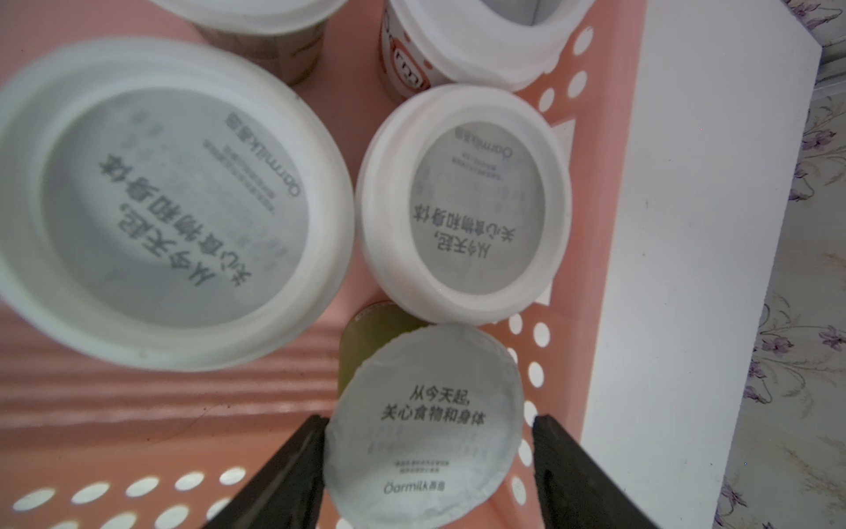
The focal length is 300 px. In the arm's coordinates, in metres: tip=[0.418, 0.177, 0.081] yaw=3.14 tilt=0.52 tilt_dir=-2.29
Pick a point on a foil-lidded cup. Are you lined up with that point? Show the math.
Foil-lidded cup: at (425, 403)
Where the gripper would land: (423, 432)
Offset right in the image ~ -0.003 m
Offset up in the image ~ 0.014 m
Image right, in the arm's axes = (cos(yaw), sin(yaw)) = (cos(3.14), sin(3.14)) = (-1.000, 0.002)
Image up, in the arm's axes = (-sin(yaw), cos(yaw)) = (-0.002, -1.000)
Move = offset right * image right + offset up * image up = -0.003 * (-1.000, 0.002) + 0.014 * (-0.002, -1.000) = (0.003, -0.014) m
Target = tip + move = (0.418, 0.177) + (0.003, -0.014) = (0.421, 0.163) m
Length of the move = sqrt(0.003**2 + (-0.014)**2) = 0.014 m
Lined up (within 0.02 m)? 0.014 < 0.02, so yes
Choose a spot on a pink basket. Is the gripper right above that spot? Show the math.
Pink basket: at (137, 494)
Where the gripper would land: (423, 432)
Offset right in the image ~ -0.107 m
Offset up in the image ~ -0.047 m
Image right, in the arm's axes = (cos(yaw), sin(yaw)) = (cos(3.14), sin(3.14)) = (-1.000, 0.002)
Image up, in the arm's axes = (-sin(yaw), cos(yaw)) = (-0.002, -1.000)
Move = offset right * image right + offset up * image up = -0.107 * (-1.000, 0.002) + (-0.047) * (-0.002, -1.000) = (0.107, 0.047) m
Target = tip + move = (0.418, 0.177) + (0.107, 0.047) = (0.525, 0.224) m
Length of the move = sqrt(0.107**2 + 0.047**2) = 0.117 m
Lined up (within 0.02 m)? 0.117 >= 0.02, so no
